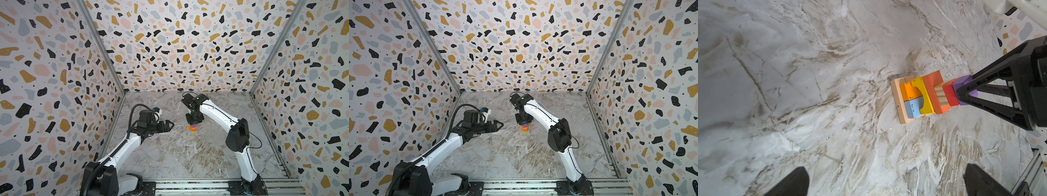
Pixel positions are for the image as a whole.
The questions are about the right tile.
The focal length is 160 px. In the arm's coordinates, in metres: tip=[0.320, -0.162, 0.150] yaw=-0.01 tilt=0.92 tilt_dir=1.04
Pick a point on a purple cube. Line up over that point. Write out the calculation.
Purple cube: at (961, 83)
Spot straight below the gripper: (826, 157)
Error right in the picture ≈ 0.132 m
Error up in the picture ≈ 0.083 m
Picture right, in the arm's axes = (cos(yaw), sin(yaw)) = (cos(-0.01), sin(-0.01)) = (1.000, -0.010)
Picture up, in the arm's axes = (-sin(yaw), cos(yaw)) = (0.010, 1.000)
Move = error right × picture right + error up × picture up = 0.132 × (1.000, -0.010) + 0.083 × (0.010, 1.000) = (0.133, 0.082) m
Goal = tip + move = (0.320, -0.162) + (0.133, 0.082) = (0.453, -0.080) m
Distance to move = √(0.133² + 0.082²) = 0.156 m
Lined up to begin with (within 0.02 m)? 0.156 ≥ 0.02, so no
